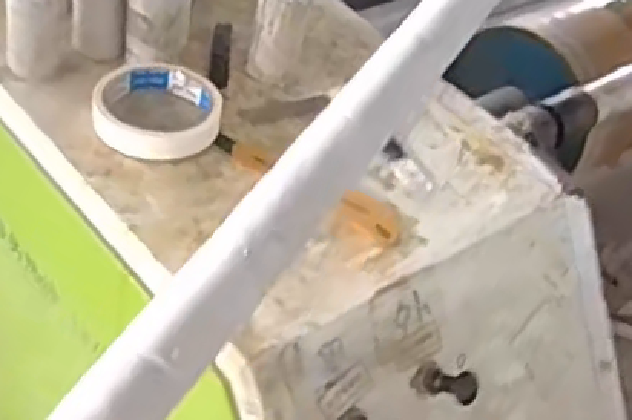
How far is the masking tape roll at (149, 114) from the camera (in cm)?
66.5
